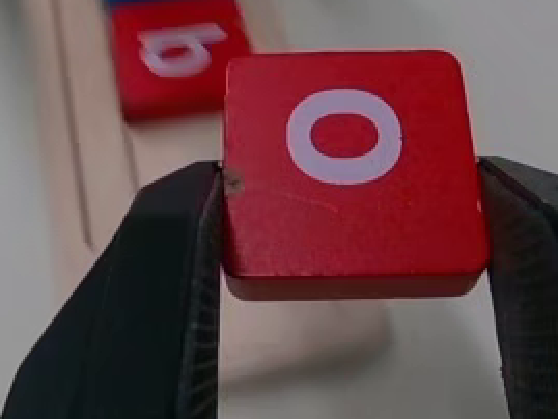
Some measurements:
What depth would a depth sensor at the camera report for the wooden tray at (81,214)? The depth of the wooden tray at (81,214) is 17.5 centimeters.
what is distance of point (30,243) to the camera From the lens, point (30,243) is about 17.6 centimeters away.
Please compute the straight-line distance between point (152,328) and the wooden tray at (81,214). A straight line from point (152,328) to the wooden tray at (81,214) would be 11.0 centimeters long.
